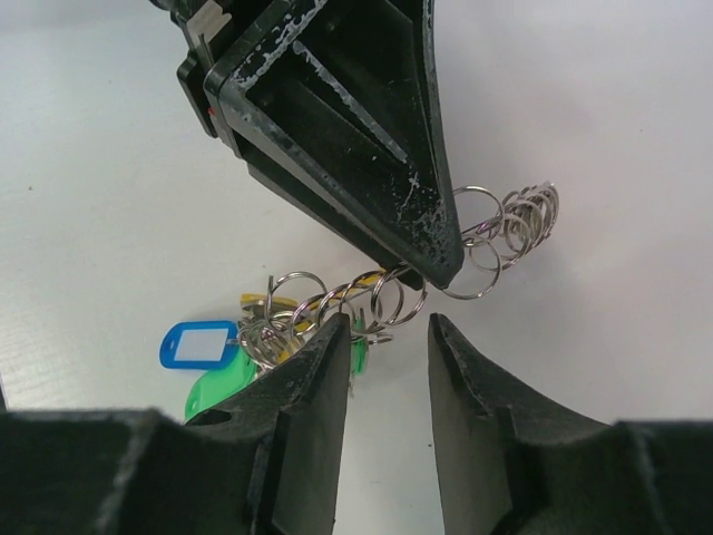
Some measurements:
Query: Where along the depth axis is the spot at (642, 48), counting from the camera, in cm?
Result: 36.1 centimetres.
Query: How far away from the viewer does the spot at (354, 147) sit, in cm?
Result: 13.6 centimetres.
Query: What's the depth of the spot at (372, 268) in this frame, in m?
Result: 0.261 metres.
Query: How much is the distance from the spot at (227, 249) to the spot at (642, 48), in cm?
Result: 35.3 centimetres.
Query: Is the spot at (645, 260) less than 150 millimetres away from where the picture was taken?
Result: Nope.
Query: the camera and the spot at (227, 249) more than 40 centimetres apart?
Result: Nope.
